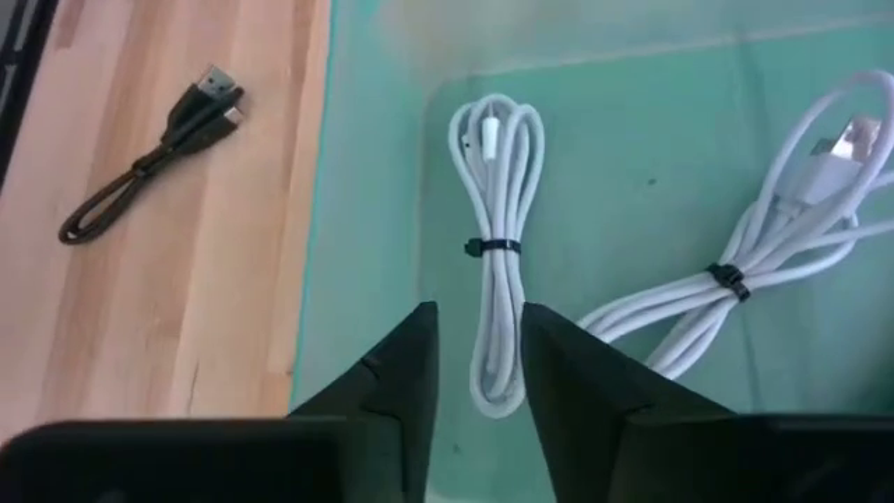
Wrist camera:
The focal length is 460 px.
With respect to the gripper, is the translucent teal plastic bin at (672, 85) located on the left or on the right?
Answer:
Right, that's it.
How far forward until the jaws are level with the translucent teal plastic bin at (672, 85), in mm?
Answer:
Around 87 millimeters forward.
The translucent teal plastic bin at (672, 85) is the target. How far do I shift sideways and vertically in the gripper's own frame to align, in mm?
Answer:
Go 76 millimeters right and 53 millimeters up.
